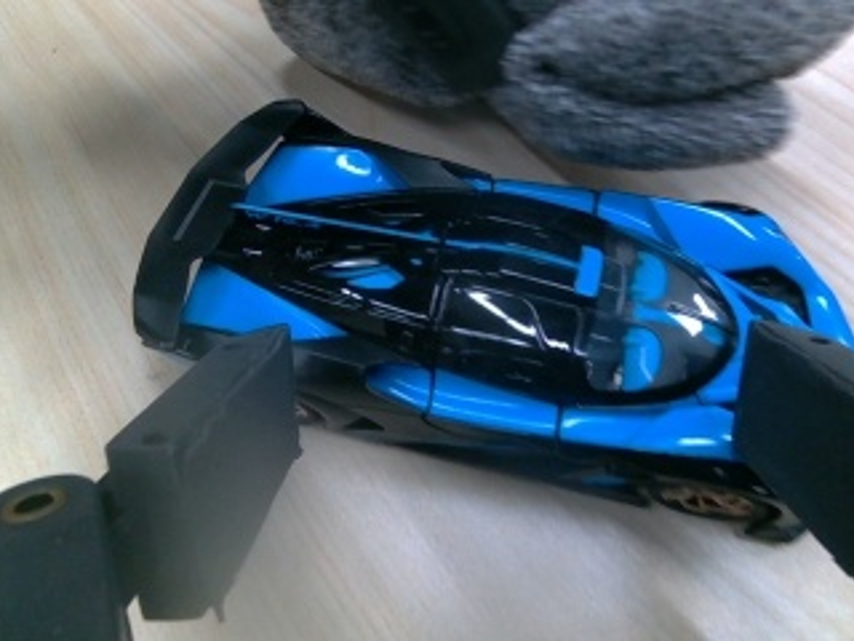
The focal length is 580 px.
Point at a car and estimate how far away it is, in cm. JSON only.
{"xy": [516, 313], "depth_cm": 10.6}
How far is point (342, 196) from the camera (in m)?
0.126
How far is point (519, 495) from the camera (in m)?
0.122
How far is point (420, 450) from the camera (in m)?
0.125
